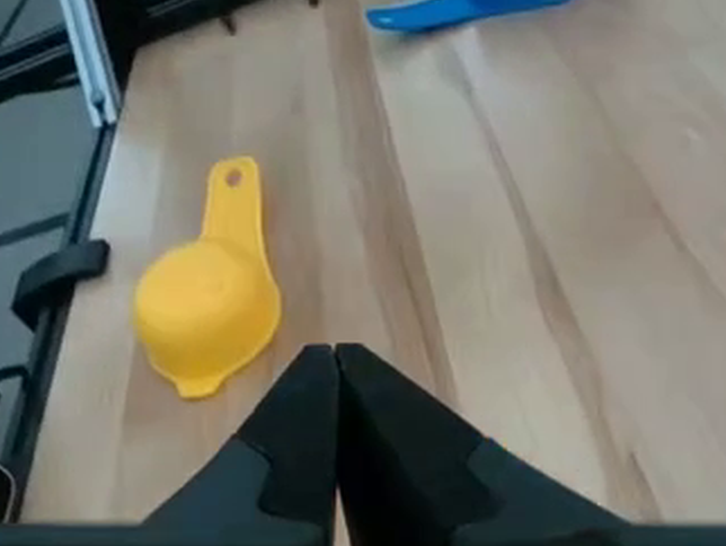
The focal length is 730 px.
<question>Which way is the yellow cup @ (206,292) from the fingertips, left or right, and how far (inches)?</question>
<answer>1.2 inches to the left.</answer>
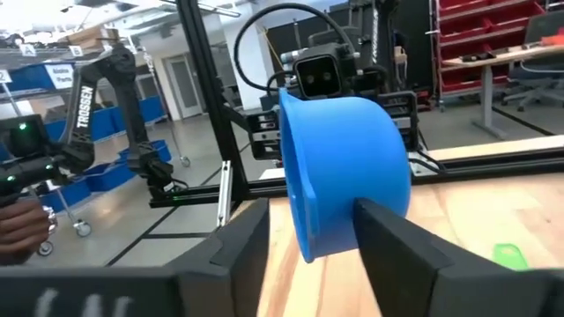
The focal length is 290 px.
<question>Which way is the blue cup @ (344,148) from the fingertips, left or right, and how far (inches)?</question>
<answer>0.5 inches to the right.</answer>
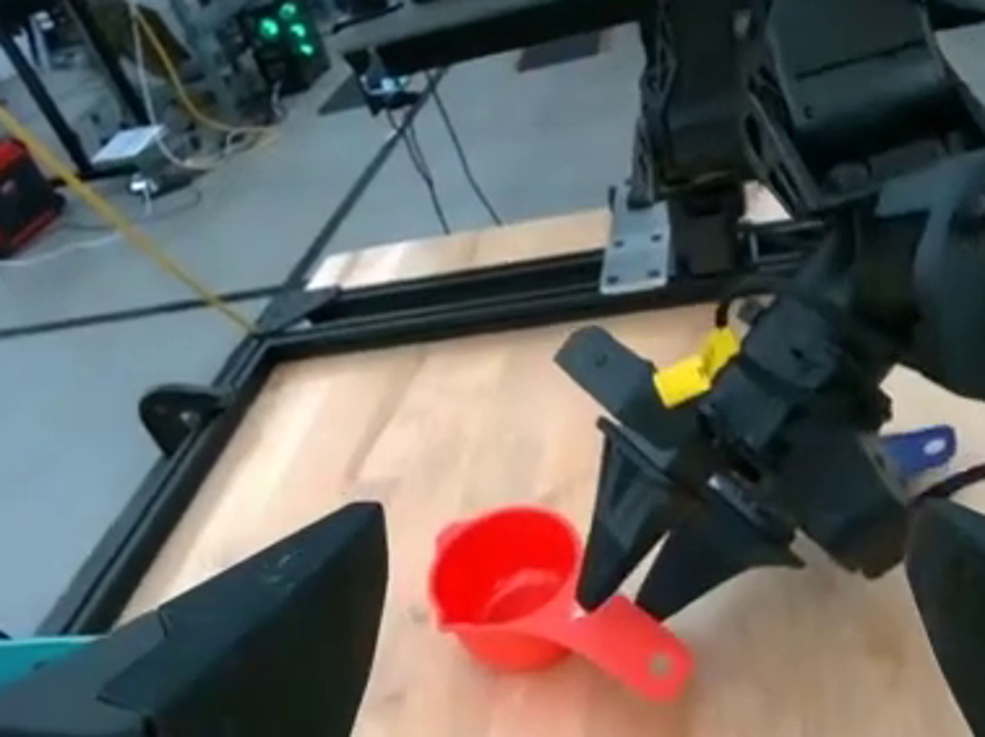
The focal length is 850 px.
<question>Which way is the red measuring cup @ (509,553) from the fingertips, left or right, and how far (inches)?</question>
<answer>1.8 inches to the left.</answer>
